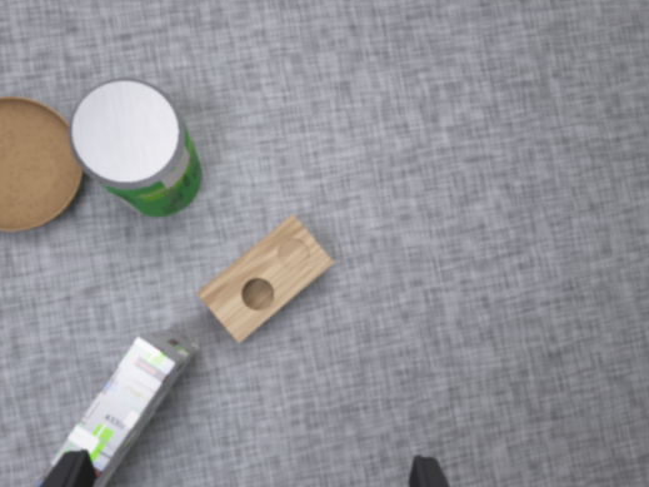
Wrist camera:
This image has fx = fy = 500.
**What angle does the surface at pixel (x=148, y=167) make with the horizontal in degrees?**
0

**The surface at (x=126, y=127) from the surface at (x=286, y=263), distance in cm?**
15.2

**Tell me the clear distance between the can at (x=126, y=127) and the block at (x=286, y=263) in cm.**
6.6

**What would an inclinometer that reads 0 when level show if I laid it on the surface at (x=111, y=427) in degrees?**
0

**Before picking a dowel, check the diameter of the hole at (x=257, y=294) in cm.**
2.5

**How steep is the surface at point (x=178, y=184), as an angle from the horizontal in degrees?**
90

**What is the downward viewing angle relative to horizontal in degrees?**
79

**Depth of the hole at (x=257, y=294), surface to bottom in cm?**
2.7

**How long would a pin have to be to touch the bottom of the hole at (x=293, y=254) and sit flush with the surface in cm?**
0.4

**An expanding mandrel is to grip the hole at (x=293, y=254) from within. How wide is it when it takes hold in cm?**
2.5

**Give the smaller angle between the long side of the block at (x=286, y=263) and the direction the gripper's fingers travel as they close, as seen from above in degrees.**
42

